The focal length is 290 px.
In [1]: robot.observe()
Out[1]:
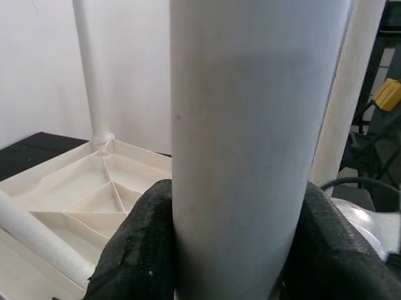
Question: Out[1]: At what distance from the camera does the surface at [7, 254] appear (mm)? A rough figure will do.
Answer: The camera is 374 millimetres from the surface at [7, 254].

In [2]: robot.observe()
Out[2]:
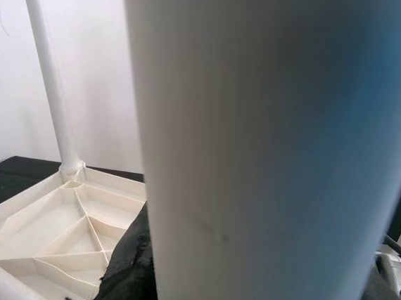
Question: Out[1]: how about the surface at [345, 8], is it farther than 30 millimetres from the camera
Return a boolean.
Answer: True

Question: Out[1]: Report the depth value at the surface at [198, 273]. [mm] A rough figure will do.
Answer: About 66 millimetres from the camera.

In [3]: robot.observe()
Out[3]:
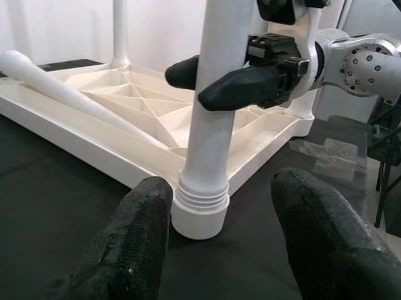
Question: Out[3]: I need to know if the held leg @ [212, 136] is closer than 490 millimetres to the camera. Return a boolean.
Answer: True

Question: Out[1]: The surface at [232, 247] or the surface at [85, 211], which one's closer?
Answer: Should be the surface at [232, 247].

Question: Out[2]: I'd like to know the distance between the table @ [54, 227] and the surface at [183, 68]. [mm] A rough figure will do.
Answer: Looks like 499 millimetres.

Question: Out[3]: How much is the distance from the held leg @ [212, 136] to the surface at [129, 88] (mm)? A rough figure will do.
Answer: Approximately 397 millimetres.

